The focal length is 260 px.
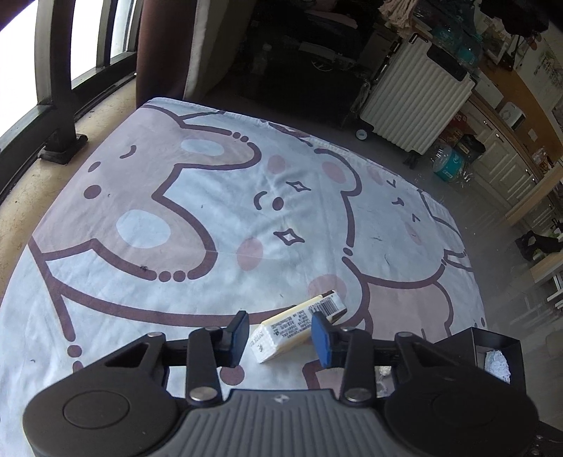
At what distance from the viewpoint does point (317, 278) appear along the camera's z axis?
287mm

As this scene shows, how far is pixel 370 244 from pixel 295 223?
11.5cm

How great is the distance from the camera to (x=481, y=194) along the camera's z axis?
4.614ft

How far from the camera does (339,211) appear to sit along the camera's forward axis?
36.8 centimetres

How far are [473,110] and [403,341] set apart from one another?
1797mm

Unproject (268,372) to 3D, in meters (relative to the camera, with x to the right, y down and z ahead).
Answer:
(-0.011, 0.102, 0.215)

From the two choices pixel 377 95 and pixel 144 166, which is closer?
pixel 144 166

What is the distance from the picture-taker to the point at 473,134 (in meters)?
1.115

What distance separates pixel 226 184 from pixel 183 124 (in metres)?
0.153

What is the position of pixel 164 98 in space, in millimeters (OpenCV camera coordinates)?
(-215, -294, 388)

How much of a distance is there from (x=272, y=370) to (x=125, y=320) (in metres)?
0.137

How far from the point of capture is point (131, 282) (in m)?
0.214

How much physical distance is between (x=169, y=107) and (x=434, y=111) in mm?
965

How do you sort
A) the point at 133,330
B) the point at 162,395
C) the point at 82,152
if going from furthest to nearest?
the point at 82,152, the point at 133,330, the point at 162,395

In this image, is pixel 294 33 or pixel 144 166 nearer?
pixel 144 166

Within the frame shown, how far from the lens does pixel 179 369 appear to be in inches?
7.51

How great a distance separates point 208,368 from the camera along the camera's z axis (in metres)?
0.074

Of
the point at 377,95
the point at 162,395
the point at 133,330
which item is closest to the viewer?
the point at 162,395

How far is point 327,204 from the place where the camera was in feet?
1.206

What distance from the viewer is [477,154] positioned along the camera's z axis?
1131 millimetres

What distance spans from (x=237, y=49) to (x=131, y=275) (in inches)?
36.01

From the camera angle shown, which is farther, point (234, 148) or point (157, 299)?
point (234, 148)

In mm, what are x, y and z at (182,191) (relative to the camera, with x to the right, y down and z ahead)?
(-117, -77, 290)
